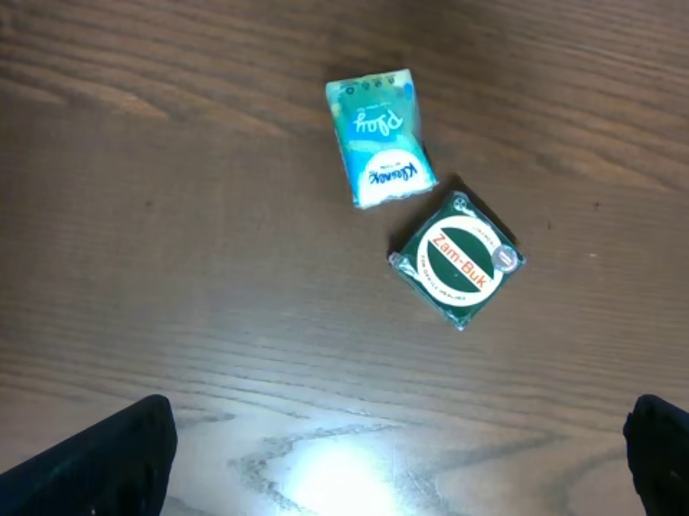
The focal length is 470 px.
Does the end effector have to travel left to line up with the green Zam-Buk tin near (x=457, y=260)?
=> no
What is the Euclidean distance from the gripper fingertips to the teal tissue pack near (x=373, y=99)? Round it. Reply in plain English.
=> The gap from the gripper tips to the teal tissue pack is around 9 inches.
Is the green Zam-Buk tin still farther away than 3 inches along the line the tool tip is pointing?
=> yes
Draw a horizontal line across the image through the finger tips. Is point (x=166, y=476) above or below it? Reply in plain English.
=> Point (x=166, y=476) appears below the finger tips in the image.
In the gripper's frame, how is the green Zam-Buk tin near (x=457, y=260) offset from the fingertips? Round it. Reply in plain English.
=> The fingertips will meet the green Zam-Buk tin near (x=457, y=260) after a gripper-frame move of 1 inch right, 2 inches down and 7 inches forward.
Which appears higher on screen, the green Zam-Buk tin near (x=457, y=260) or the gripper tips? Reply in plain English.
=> In the image, the green Zam-Buk tin near (x=457, y=260) appears higher than the gripper tips.
